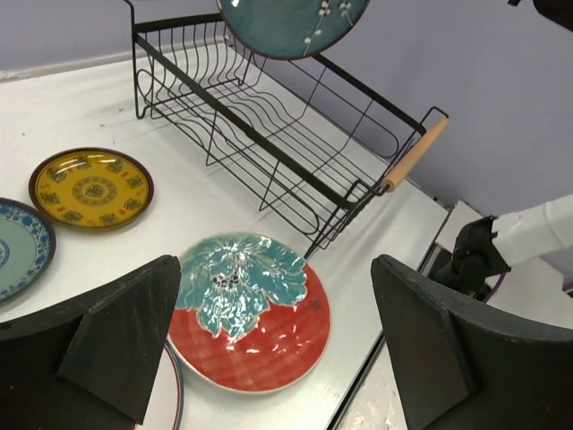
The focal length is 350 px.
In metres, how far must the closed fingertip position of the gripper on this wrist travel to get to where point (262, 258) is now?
0.353

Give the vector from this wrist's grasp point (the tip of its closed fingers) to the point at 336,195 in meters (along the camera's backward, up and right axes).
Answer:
(-0.283, 0.046, 0.064)

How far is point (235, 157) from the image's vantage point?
0.636 metres

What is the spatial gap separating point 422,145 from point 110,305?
0.463m

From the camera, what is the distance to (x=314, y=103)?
0.892 m

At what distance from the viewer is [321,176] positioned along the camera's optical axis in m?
0.689

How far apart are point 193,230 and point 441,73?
58.5cm

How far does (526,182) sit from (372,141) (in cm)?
34.2

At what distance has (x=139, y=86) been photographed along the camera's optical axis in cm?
66.9

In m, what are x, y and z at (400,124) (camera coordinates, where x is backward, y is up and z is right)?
(-0.804, 0.219, 0.257)

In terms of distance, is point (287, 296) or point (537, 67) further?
point (537, 67)

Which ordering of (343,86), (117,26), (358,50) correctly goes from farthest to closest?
1. (343,86)
2. (358,50)
3. (117,26)

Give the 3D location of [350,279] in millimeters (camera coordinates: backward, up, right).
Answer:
(-552, -93, 97)

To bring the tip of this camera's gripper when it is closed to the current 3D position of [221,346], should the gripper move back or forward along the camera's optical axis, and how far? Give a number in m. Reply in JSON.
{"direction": "forward", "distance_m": 0.253}

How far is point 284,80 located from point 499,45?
0.491 metres

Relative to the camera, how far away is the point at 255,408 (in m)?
0.384

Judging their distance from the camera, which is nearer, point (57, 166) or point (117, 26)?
point (57, 166)

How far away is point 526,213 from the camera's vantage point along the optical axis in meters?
0.462

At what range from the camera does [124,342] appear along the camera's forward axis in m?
0.098

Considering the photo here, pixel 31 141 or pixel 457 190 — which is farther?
pixel 457 190

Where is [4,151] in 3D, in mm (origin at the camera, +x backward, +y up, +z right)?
(-476, 94, -391)

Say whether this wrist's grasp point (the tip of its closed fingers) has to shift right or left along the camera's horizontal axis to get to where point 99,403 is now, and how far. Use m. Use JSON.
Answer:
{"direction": "left", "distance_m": 0.041}

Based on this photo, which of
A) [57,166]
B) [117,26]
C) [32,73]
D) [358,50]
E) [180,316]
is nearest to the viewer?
[180,316]

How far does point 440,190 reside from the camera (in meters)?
0.826

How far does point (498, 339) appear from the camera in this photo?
0.061 m

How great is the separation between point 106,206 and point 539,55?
75.2 cm

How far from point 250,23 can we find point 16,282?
0.410 meters
